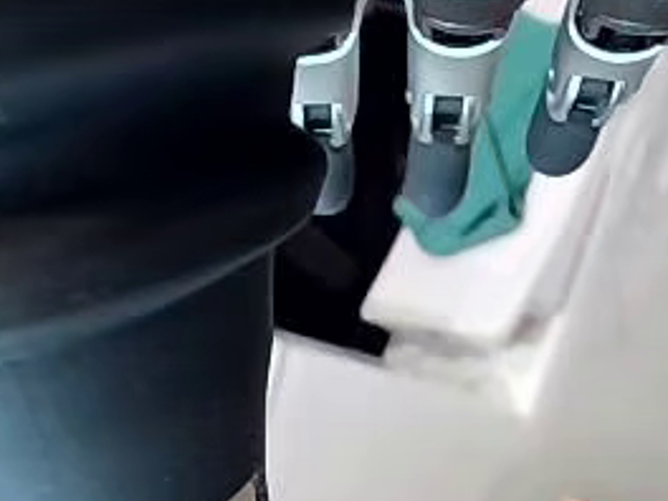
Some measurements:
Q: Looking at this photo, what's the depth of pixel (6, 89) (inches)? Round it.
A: 2
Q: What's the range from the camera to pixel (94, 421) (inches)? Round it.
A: 2
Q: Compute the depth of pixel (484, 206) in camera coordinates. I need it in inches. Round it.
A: 30
